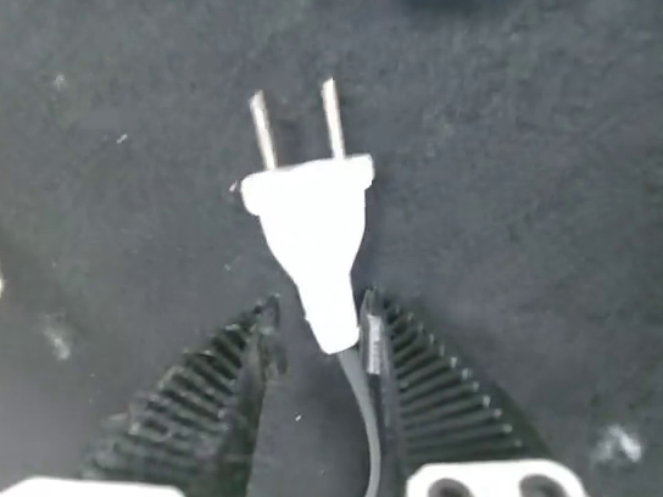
From this vantage point, how far off is the white two-prong plug near (310, 210)? Answer: Close to 10.5cm.
which is nearer, the spot at pixel (619, 124) or the spot at pixel (176, 229) Answer: Closer: the spot at pixel (619, 124)
The spot at pixel (547, 473) is it farther from camera than the spot at pixel (219, 152)? Answer: No.
I want to know how far the spot at pixel (265, 78) is from the camera. Answer: 10.6cm or so.
Can you tell how far the spot at pixel (268, 310) is from the camera? Answer: Somewhere near 12.5cm.
